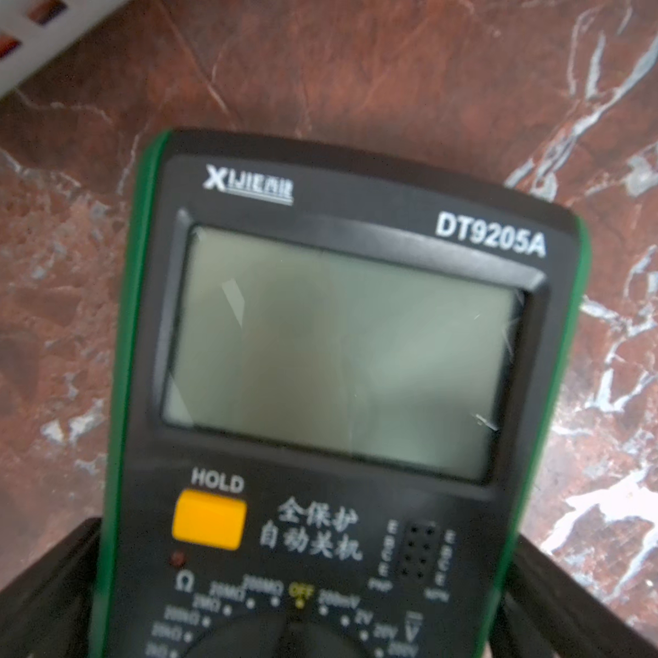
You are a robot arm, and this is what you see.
1. How far do the fingertips need to slide left or right to match up with the dial?
0.3 centimetres to the left
2. how far to strafe and how far to raise or lower to aim at the green multimeter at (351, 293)
1.1 centimetres to the right; 6.2 centimetres up
3. Need depth of the dial from the camera.
6.8 centimetres
